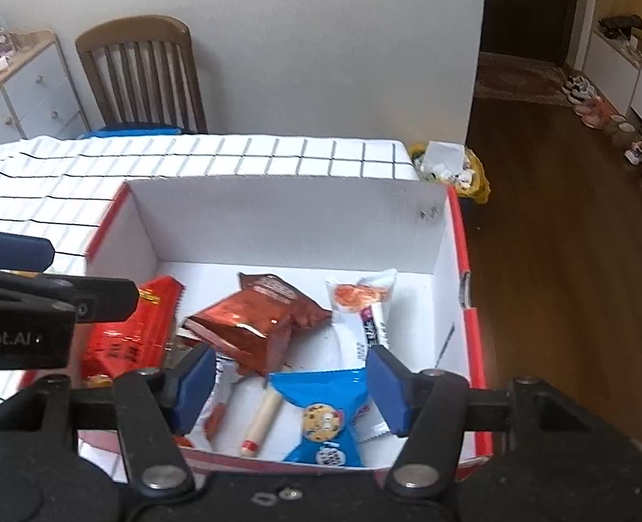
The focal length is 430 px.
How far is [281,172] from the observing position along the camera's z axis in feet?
1.627

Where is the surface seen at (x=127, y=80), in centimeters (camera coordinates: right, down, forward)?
(-58.1, -55.0, 112.6)

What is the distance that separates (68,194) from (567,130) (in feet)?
7.174

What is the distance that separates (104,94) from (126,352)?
120.9cm

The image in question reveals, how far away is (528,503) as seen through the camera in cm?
4.9

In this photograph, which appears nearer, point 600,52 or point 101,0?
point 101,0

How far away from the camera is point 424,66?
1075mm

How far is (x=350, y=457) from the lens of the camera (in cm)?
25.6

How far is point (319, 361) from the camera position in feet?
1.095

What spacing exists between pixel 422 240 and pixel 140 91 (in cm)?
112.5

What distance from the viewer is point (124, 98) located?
46.12 inches

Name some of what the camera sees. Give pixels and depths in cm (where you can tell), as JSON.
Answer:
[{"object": "blue cookie packet", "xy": [324, 414], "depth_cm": 25.4}, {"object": "red packet", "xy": [129, 328]}, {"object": "wooden chair", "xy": [140, 75], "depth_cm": 110.6}, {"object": "brown Oreo packet", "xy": [255, 322], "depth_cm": 29.6}, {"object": "pale stick snack", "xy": [264, 420], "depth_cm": 29.4}]

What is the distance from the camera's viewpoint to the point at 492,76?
2184 millimetres

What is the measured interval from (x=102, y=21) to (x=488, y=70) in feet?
6.844

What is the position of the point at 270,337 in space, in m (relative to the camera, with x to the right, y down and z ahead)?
(-0.035, 0.053, 0.291)

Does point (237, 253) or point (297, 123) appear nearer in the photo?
point (237, 253)

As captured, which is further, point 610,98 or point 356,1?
point 610,98

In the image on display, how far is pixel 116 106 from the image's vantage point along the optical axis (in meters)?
1.193
